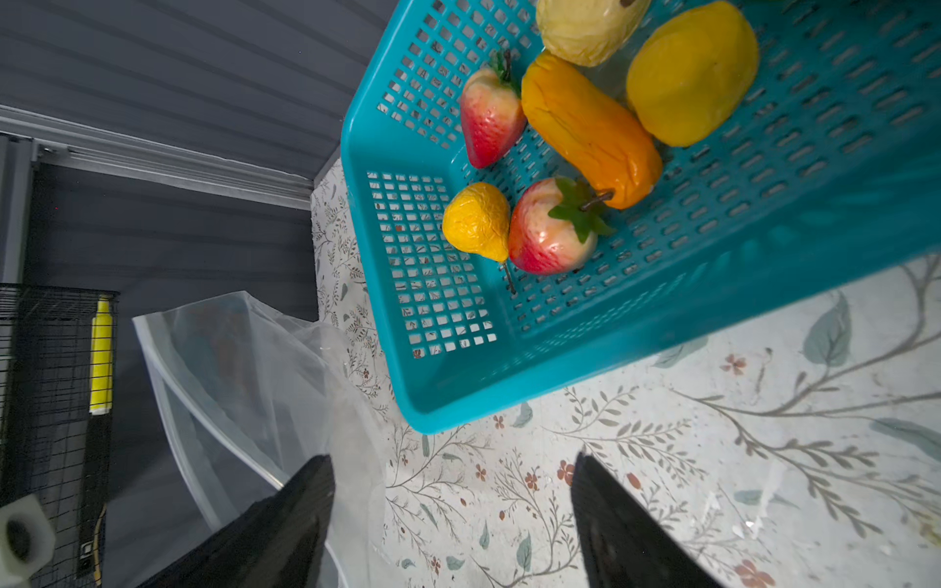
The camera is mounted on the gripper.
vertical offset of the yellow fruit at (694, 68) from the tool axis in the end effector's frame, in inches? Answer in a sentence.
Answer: The gripper's vertical error to the yellow fruit at (694, 68), expressed in its own frame, is 4.1 inches up.
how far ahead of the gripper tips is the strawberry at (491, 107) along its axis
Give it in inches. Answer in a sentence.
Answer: The strawberry at (491, 107) lies ahead of the gripper tips, along the gripper axis, by 8.5 inches.
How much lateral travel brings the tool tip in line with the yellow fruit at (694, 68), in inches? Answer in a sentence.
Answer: The lateral shift required before the jaws line up with the yellow fruit at (694, 68) is 4.5 inches right.
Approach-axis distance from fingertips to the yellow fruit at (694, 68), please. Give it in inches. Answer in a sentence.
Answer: Counting only the direction the gripper points, the yellow fruit at (694, 68) is ahead of the jaw tips by 4.5 inches.
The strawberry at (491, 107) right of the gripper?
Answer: yep
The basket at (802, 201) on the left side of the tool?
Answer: nope
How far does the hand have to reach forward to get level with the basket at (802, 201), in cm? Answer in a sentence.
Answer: Ignoring sideways offset, the basket at (802, 201) is ahead of the fingertips along the approach axis by 9.7 centimetres.
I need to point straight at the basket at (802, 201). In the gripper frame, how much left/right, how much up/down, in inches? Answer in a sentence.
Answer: The alignment correction needed for the basket at (802, 201) in the gripper frame is 6.7 inches right and 2.0 inches up.
